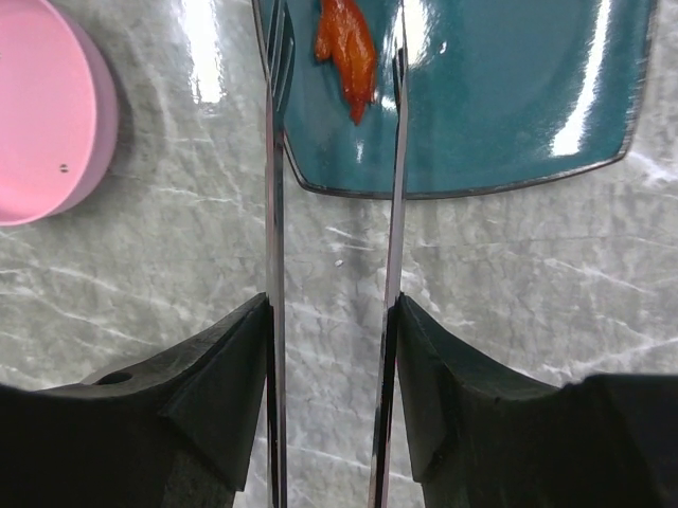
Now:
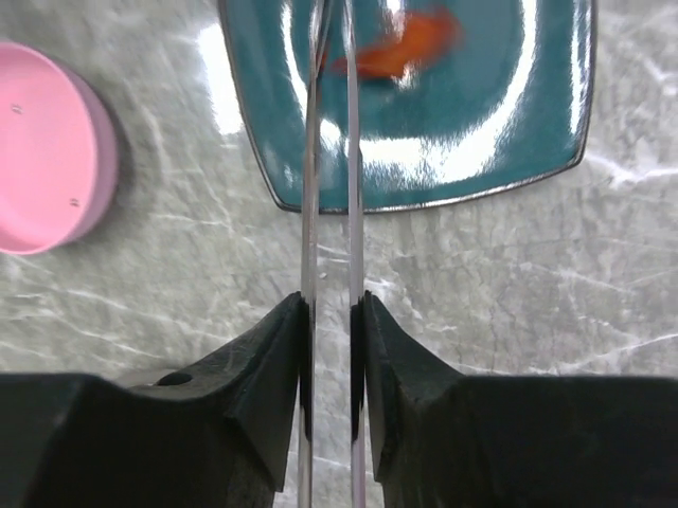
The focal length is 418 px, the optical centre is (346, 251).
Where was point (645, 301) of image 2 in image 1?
[664, 302]
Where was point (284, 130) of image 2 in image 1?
[312, 101]
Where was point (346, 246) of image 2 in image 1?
[367, 232]
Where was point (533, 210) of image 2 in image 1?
[564, 204]
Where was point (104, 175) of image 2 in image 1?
[103, 138]
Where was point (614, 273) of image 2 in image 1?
[637, 273]
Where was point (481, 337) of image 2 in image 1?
[498, 333]
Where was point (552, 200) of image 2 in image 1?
[584, 195]
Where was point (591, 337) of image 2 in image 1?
[607, 336]
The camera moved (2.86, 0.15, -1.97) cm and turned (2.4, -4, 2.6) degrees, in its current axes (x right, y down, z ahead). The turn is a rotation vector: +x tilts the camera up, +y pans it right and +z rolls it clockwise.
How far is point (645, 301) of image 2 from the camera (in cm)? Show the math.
Same point in image 1: (664, 302)
Lens distortion: small
Corrected for the turn = (664, 302) rotated by (-2.4, 4, -2.6) degrees = (717, 307)
Shift in x = 717 - 645 = 72 px
Pixels from centre = 717 - 346 = 371 px
Depth = (focal length × move right - pixels from centre × move ahead) / shift = (418 × 2.86 - 371 × (-1.97)) / 72 = (1195.48 - (-730.87)) / 72 = 1926.35 / 72 = 26.8 cm
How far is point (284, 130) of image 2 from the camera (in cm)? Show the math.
Same point in image 1: (312, 101)
Lens distortion: small
Corrected for the turn = (312, 101) rotated by (-2.4, 4, -2.6) degrees = (335, 122)
Shift in x = 335 - 284 = 51 px
Pixels from centre = 335 - 346 = -11 px
Depth = (focal length × move right - pixels from centre × move ahead) / shift = (418 × 2.86 - (-11) × (-1.97)) / 51 = (1195.48 - 21.67) / 51 = 1173.81 / 51 = 23.0 cm
